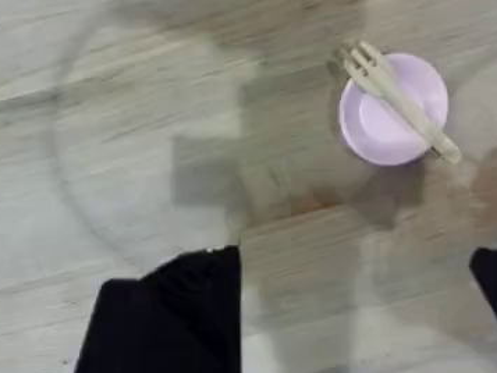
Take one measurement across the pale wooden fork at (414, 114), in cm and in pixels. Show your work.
Real span ≈ 11.7 cm
Opposite edges: (345, 45), (459, 159)
Span in the image = √((459 − 345)² + (159 − 45)²) = 161 px
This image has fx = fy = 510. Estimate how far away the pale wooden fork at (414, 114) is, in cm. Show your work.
Distance = focal length × real span ÷ span in the image = 510 × 11.7 ÷ 161 = 37.1 cm
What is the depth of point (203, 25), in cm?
35.9
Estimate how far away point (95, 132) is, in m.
0.377
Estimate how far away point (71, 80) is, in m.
0.367
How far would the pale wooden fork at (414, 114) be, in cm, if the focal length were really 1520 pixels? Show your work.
Distance = focal length × real span ÷ span in the image = 1520 × 11.7 ÷ 161 = 110.5 cm
